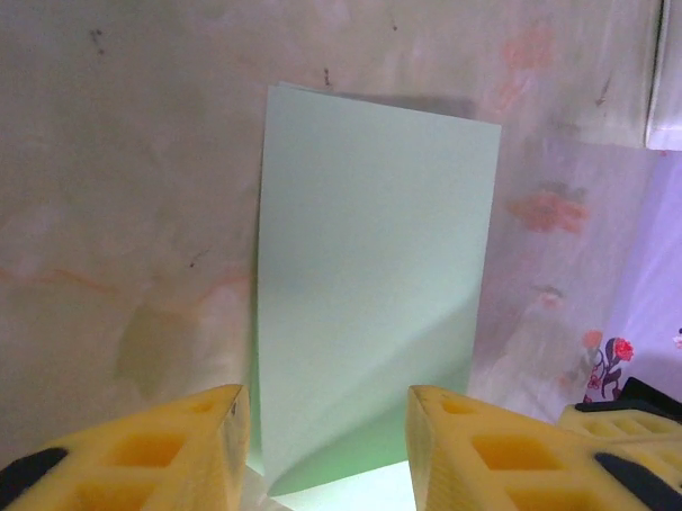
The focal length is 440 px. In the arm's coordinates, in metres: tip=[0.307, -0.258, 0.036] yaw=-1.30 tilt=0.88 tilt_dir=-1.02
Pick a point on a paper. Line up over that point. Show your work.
Paper: pixel (375, 204)
Where the gripper would land: (261, 344)
Error right in the picture ≈ 0.040 m
Error up in the picture ≈ 0.029 m
Picture right, in the arm's axes = (cos(yaw), sin(yaw)) = (cos(-1.30), sin(-1.30)) = (0.267, -0.964)
Picture up, in the arm's axes = (-sin(yaw), cos(yaw)) = (0.964, 0.267)
Move = error right × picture right + error up × picture up = 0.040 × (0.267, -0.964) + 0.029 × (0.964, 0.267) = (0.039, -0.031) m
Goal = tip + move = (0.307, -0.258) + (0.039, -0.031) = (0.346, -0.289) m
Distance to move = √(0.039² + (-0.031)²) = 0.050 m
Already lined up (within 0.02 m)? 0.050 ≥ 0.02, so no
